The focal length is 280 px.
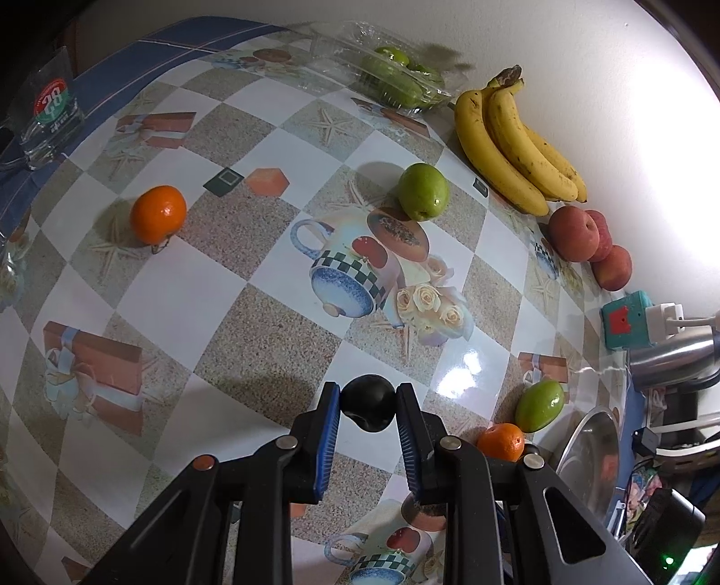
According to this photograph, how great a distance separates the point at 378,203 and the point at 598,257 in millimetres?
359

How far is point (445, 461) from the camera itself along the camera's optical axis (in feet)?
0.21

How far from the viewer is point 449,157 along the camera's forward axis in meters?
0.26

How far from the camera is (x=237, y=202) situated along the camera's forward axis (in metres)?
0.17

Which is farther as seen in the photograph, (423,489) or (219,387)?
(219,387)

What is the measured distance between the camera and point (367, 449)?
0.481 ft

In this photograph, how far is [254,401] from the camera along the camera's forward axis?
0.445ft

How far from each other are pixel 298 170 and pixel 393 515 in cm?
25.2

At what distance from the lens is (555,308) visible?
253 mm

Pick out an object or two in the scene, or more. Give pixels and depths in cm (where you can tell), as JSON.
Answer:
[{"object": "green apple", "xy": [423, 191], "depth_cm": 18.7}, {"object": "glass", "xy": [50, 112]}, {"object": "black plum", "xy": [369, 401], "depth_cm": 11.3}]

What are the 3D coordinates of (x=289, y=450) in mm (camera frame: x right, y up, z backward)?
(-20, -45, -68)

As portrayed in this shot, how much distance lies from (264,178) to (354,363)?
143 mm

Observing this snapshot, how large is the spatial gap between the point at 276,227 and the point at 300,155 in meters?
0.07

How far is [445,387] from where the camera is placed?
0.18 metres

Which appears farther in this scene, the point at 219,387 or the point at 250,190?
the point at 250,190

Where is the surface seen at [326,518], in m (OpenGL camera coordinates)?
(-0.021, -0.132, -0.122)

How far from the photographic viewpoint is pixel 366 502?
13.4 centimetres

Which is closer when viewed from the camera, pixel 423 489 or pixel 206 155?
pixel 423 489
